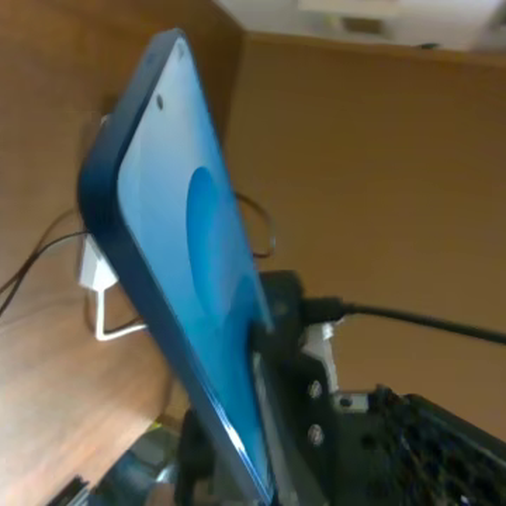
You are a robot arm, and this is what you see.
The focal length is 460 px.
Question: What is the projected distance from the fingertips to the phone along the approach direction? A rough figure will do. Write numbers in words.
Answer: two centimetres

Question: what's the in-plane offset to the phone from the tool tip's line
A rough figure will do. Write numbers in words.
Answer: zero centimetres left, then four centimetres up

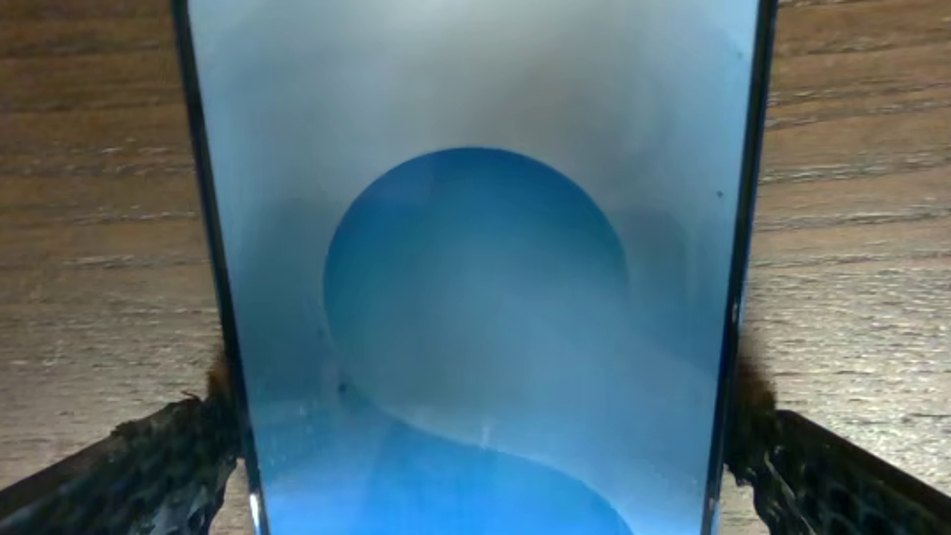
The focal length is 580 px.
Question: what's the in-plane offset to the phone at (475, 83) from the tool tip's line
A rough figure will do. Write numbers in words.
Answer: zero centimetres left, then six centimetres up

